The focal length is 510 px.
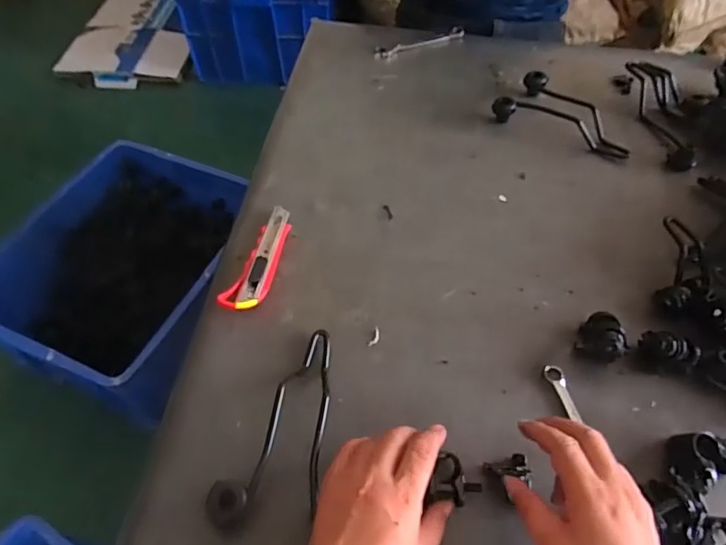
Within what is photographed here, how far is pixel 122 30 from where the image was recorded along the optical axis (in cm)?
202.6

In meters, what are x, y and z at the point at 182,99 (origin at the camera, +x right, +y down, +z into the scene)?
(-0.689, -0.659, 1.929)

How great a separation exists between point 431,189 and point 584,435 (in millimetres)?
369

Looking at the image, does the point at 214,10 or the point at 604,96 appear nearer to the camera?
the point at 604,96

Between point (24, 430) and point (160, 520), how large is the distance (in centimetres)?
99.4

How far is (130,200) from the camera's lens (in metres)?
1.222

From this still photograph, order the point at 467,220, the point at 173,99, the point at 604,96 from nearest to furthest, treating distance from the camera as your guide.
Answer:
the point at 467,220
the point at 604,96
the point at 173,99

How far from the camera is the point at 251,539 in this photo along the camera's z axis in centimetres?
44.5

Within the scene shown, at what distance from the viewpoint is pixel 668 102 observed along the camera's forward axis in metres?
0.758

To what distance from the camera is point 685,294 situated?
1.770 ft

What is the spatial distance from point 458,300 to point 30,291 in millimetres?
1002

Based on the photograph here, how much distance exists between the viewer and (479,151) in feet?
2.314

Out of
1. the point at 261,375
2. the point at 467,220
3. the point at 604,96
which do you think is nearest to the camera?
the point at 261,375

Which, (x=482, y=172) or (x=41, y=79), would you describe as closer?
(x=482, y=172)

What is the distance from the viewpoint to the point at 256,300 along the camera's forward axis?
55.3 cm

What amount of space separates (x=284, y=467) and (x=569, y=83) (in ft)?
2.262

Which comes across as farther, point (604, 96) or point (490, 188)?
point (604, 96)

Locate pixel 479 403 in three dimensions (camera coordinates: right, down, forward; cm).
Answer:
(11.5, 12.9, 50.0)

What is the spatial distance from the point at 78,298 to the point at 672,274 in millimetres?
1148

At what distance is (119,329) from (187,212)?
12.53 inches

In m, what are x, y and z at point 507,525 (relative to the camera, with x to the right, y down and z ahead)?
(0.125, 0.219, 0.438)

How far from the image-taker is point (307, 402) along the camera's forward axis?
0.495 meters

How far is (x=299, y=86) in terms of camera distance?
0.779m
